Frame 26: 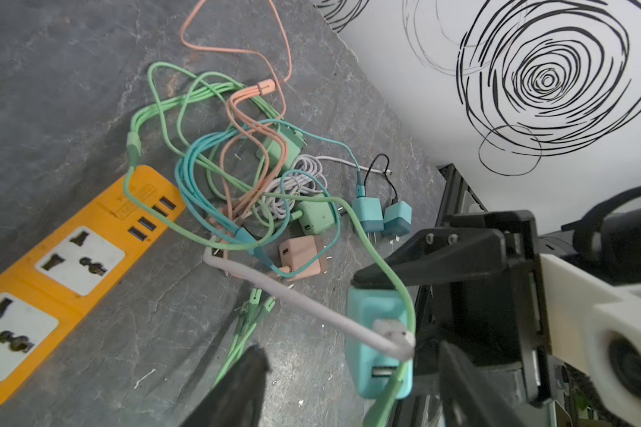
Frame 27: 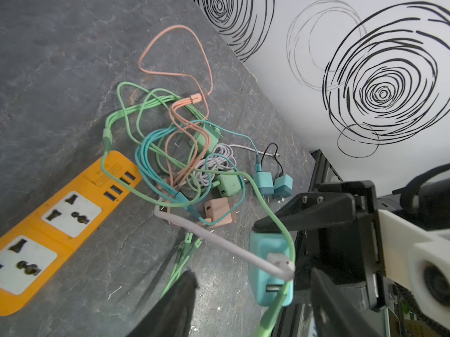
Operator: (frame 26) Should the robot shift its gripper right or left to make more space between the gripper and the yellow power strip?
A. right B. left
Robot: A. right
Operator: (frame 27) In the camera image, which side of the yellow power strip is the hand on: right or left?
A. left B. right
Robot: B. right
